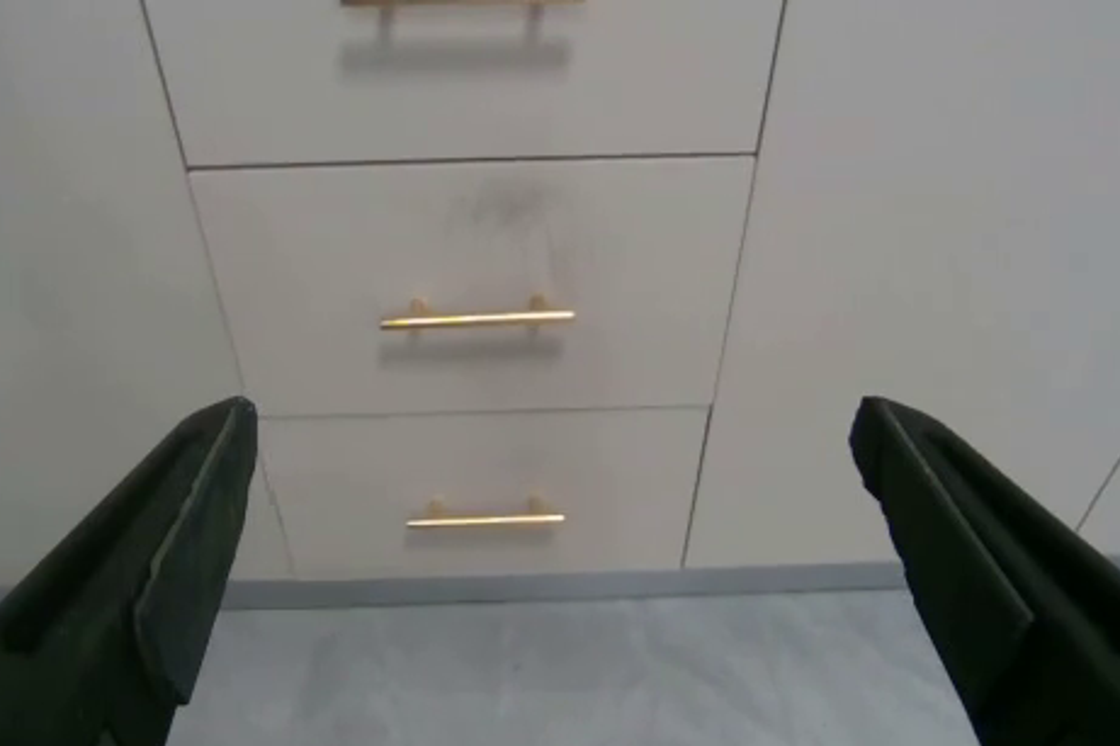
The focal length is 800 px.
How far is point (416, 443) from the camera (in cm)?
70.9
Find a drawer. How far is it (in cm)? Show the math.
Position in the image: (307, 83)
Edge pixels: (168, 82), (766, 82)
Size in the image = 766 − 168 = 598 px
True size ≈ 39.1 cm
Distance from the camera = focal length × true size / size in the image = 800 × 39.1 / 598 = 52.3 cm
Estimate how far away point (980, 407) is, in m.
0.722
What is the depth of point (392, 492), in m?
0.745
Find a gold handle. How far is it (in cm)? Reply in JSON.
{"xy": [540, 314], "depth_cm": 61.8}
